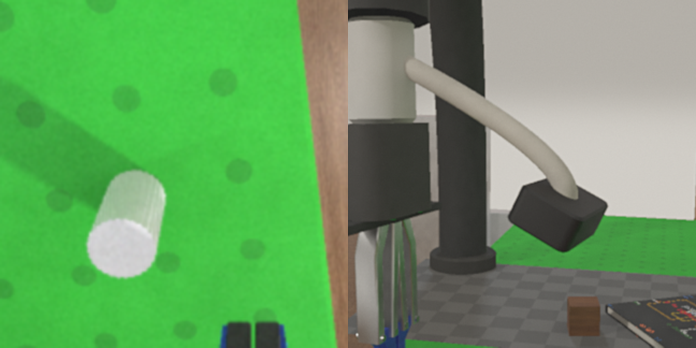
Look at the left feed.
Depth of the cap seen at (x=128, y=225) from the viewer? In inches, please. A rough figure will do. 6 inches.
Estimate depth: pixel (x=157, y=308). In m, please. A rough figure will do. 0.20 meters.
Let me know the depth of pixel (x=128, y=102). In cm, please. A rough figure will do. 17 centimeters.
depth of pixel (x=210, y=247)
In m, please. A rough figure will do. 0.19 meters.
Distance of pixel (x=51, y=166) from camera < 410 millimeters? Yes.
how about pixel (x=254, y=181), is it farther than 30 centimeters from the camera No.
